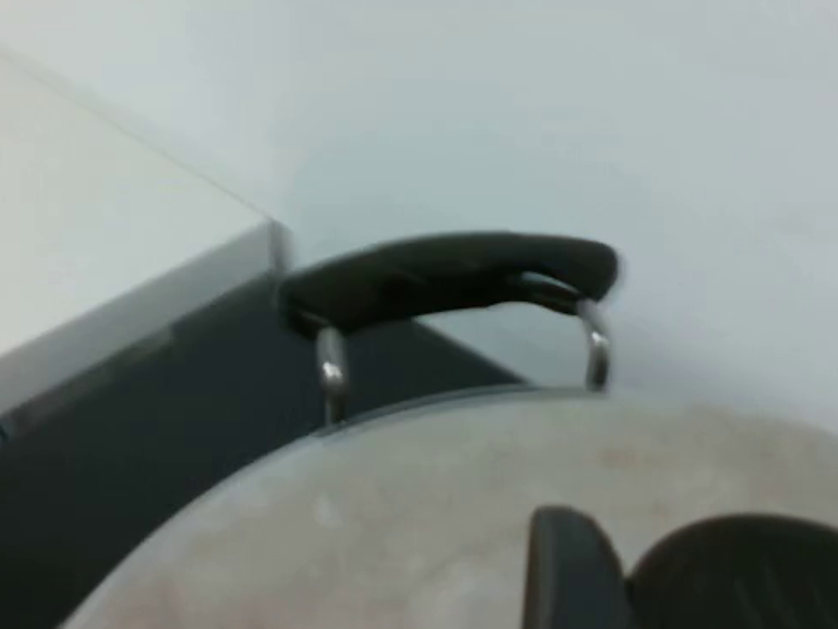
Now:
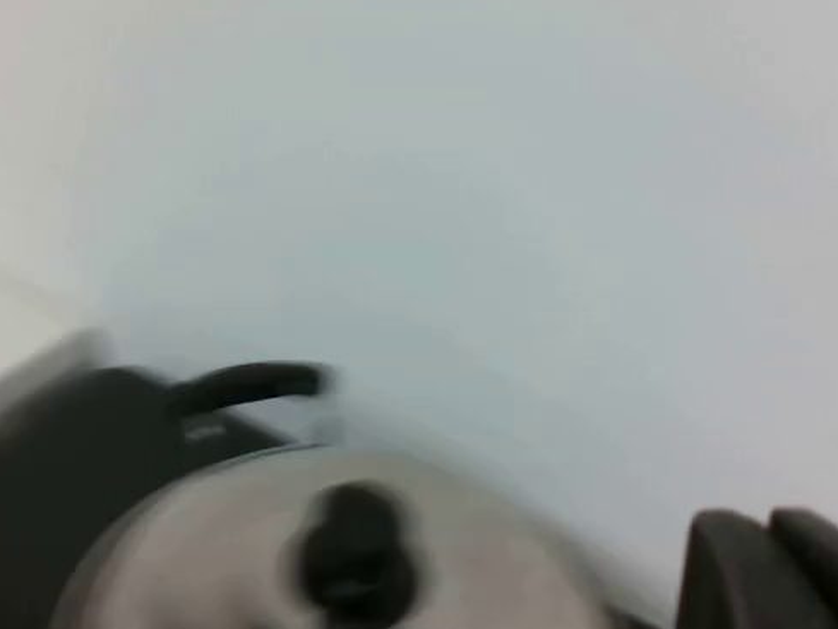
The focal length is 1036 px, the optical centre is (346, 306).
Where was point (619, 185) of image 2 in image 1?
out of view
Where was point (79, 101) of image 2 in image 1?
out of view
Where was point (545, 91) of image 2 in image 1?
out of view
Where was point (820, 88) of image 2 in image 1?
out of view
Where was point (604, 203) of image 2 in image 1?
out of view
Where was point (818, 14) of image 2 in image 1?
out of view
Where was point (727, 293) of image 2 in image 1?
out of view
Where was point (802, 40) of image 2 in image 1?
out of view
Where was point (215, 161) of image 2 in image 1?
out of view
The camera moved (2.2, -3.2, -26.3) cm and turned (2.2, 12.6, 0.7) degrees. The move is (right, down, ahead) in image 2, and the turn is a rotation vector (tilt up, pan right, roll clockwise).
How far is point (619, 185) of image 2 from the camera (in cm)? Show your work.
Match in image 1: out of view, so can't triangulate
Depth by eye ≈ 49.2 cm
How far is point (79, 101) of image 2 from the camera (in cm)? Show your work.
Match in image 1: out of view, so can't triangulate
Depth by eye ≈ 67.7 cm
